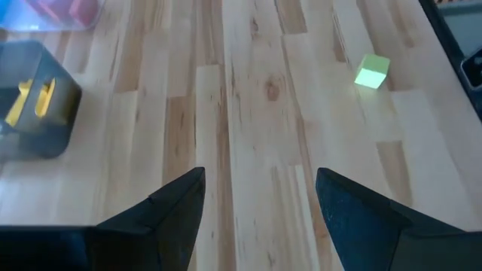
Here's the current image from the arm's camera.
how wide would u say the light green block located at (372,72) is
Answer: 3.3 cm.
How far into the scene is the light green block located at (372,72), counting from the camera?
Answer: 30.7 cm.
